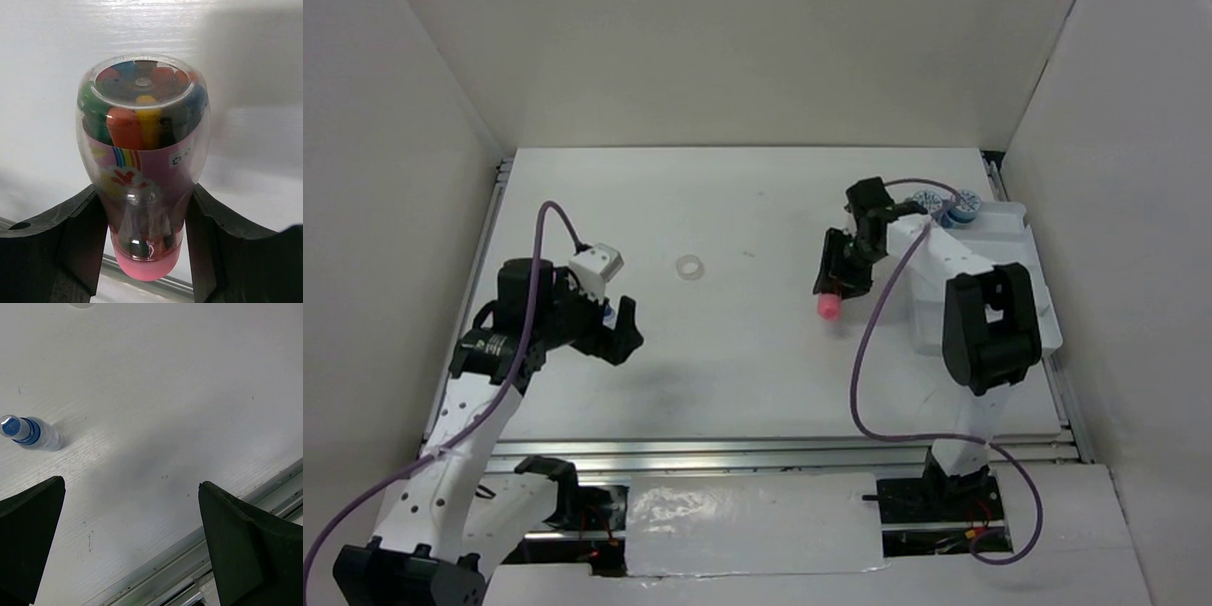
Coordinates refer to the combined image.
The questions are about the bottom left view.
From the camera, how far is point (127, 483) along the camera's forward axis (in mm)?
317

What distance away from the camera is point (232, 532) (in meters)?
0.098

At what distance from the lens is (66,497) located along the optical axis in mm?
304

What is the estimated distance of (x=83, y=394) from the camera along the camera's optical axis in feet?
1.015

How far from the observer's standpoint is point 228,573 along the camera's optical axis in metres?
0.101

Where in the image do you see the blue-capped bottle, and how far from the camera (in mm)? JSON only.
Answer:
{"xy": [32, 431], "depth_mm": 202}

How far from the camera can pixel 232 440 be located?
0.341m

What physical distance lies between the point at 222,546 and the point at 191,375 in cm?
26.9

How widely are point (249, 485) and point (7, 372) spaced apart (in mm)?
345

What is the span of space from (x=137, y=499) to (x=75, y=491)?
79 mm

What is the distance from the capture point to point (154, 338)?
326 mm

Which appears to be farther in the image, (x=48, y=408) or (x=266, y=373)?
(x=266, y=373)

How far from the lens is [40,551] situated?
11.4cm

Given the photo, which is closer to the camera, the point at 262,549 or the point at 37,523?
the point at 262,549

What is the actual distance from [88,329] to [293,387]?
0.292m

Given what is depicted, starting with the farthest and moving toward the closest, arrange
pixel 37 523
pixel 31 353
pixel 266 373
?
pixel 266 373, pixel 31 353, pixel 37 523

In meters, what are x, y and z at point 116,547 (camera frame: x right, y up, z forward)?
(-0.045, -0.119, 0.313)

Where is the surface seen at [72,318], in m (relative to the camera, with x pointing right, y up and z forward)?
(-0.100, 0.173, 0.309)
